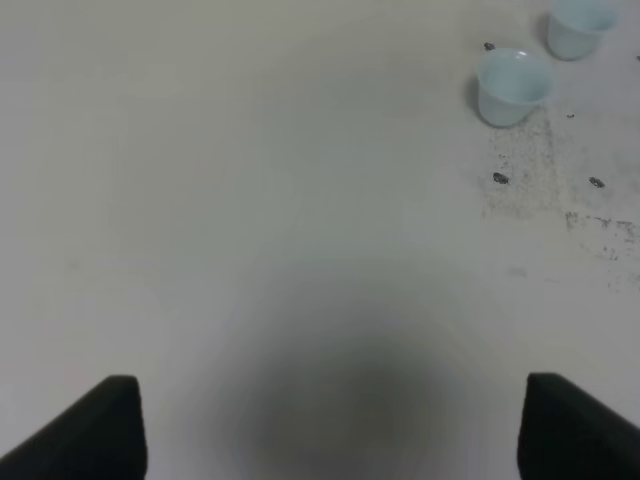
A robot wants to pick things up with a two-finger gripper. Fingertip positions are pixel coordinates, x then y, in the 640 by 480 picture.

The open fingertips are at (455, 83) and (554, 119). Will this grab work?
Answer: Yes

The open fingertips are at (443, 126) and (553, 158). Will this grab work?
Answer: No

